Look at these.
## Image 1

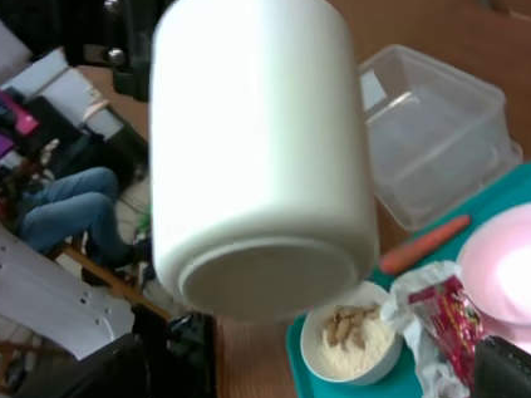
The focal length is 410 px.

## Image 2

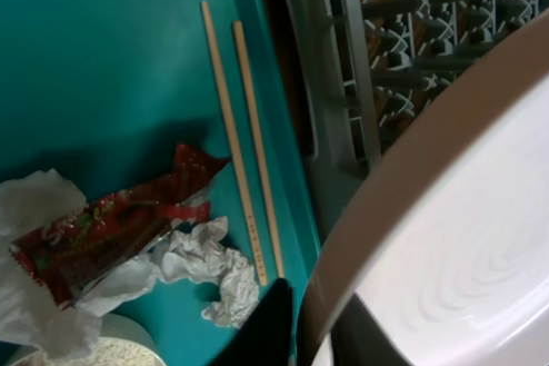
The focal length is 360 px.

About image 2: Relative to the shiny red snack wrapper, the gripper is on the right.
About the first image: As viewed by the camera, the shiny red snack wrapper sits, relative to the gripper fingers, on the right.
